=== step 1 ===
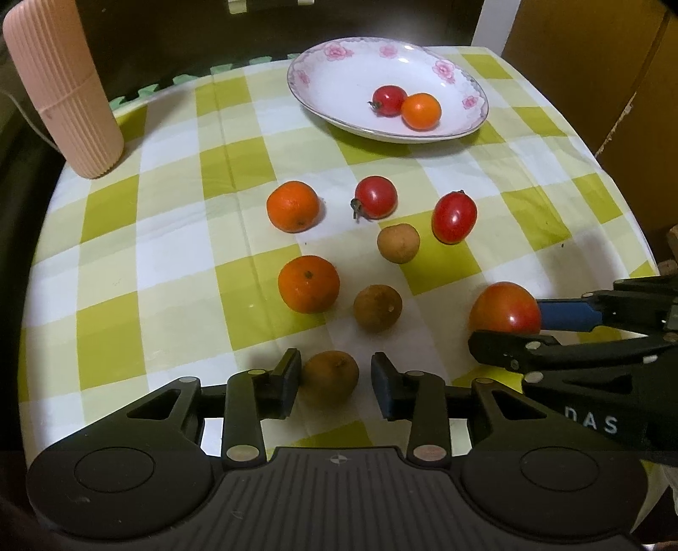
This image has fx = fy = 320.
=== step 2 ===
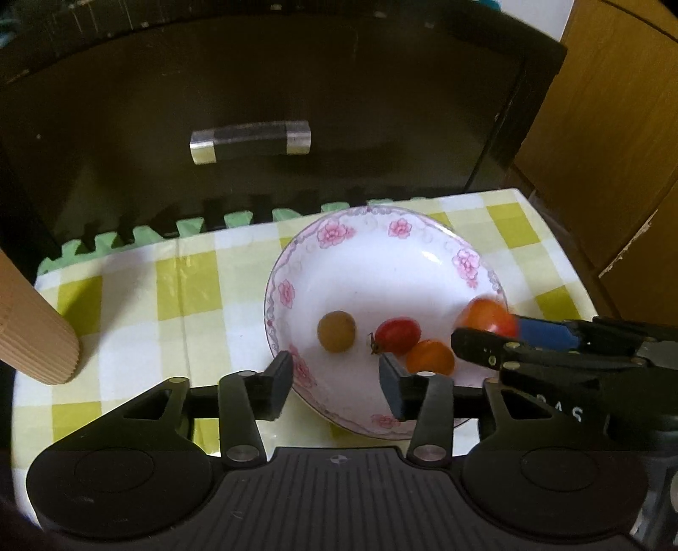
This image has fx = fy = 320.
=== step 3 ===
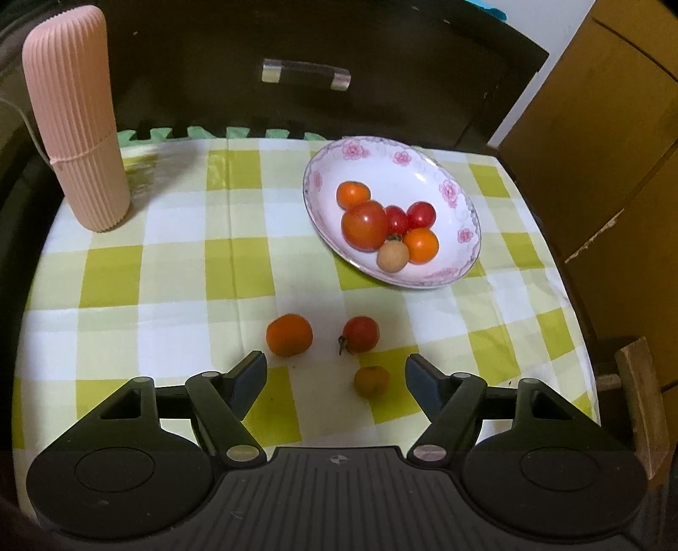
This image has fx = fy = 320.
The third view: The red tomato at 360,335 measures 29 millimetres across.
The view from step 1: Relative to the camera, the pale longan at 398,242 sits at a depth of 186 millimetres.
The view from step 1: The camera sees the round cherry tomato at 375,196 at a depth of 197 millimetres.
